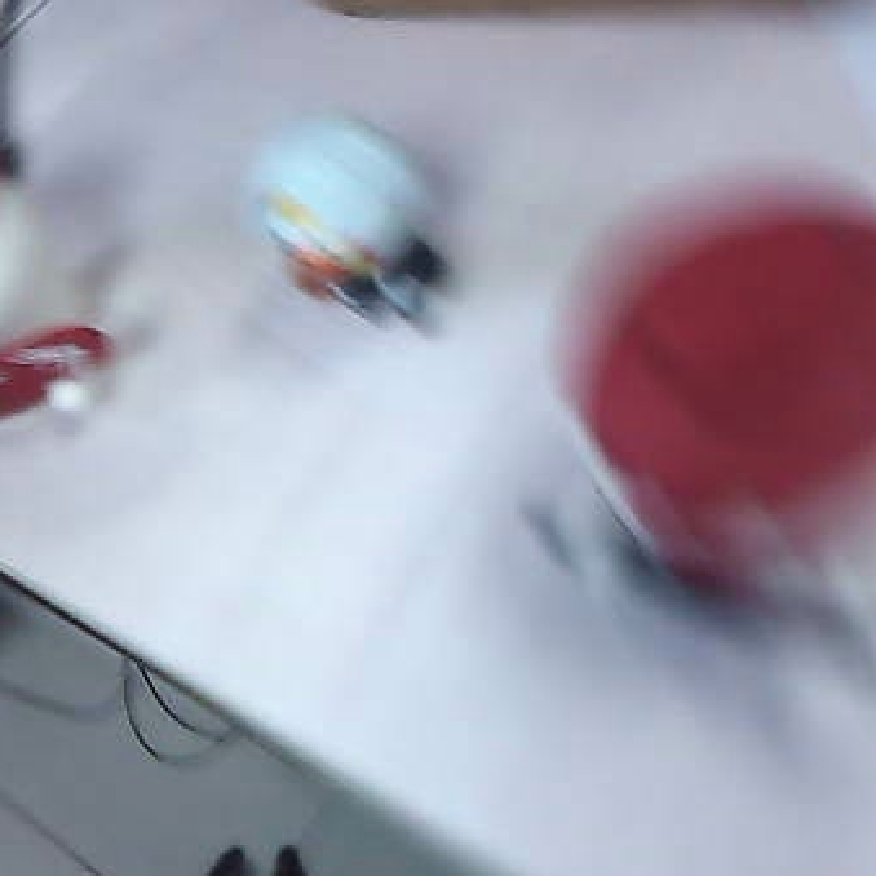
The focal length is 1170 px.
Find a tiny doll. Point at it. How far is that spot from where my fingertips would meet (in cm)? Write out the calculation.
Where the fingertips would meet: at (269, 864), depth ~ 9.6 cm
Tiny doll: at (352, 218), depth ~ 28.1 cm
Ahead = object depth - fingertip depth = 28.1 - 9.6 = 18.5 cm
Right of the fingertips ~ 0.3 cm
Down from the fingertips ~ -8.2 cm
Straight-line distance = sqrt(ahead**2 + right**2 + down**2) = sqrt(18.5**2 + 0.3**2 + (-8.2)**2) = 20.2 cm
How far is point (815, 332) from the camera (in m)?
0.180
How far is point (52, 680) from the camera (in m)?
1.330
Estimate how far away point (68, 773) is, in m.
1.254
